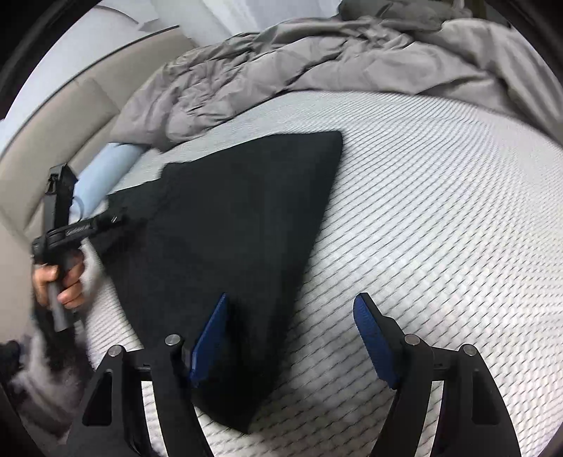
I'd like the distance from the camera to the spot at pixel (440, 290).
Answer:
about 12.1 cm
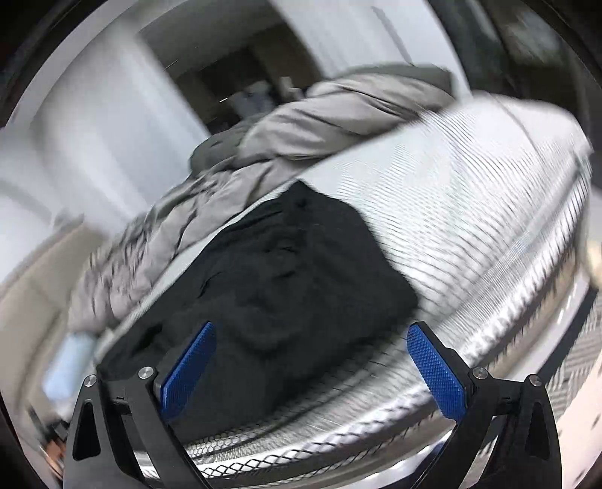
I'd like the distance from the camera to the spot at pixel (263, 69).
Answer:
about 324.9 cm
